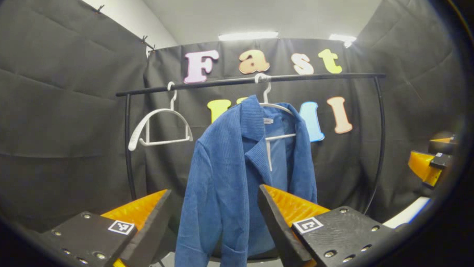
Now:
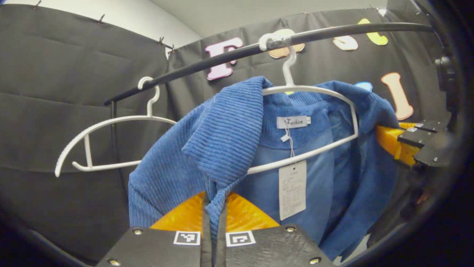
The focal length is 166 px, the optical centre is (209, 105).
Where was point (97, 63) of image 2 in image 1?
[89, 52]
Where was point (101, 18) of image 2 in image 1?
[100, 8]
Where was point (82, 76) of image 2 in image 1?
[75, 62]
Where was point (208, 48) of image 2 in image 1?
[187, 55]
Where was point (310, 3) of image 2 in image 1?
[283, 26]
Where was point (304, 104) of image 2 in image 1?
[271, 112]
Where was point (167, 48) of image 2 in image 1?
[148, 47]
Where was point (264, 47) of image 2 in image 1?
[257, 82]
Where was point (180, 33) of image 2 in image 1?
[159, 33]
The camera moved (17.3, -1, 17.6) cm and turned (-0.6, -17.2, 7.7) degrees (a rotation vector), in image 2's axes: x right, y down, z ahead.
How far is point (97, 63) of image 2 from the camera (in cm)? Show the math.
In image 1: (89, 52)
Lens distortion: too large to triangulate
Depth ≈ 87.7 cm
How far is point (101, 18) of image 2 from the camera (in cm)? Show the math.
In image 1: (100, 8)
Lens distortion: too large to triangulate
Depth ≈ 94.3 cm
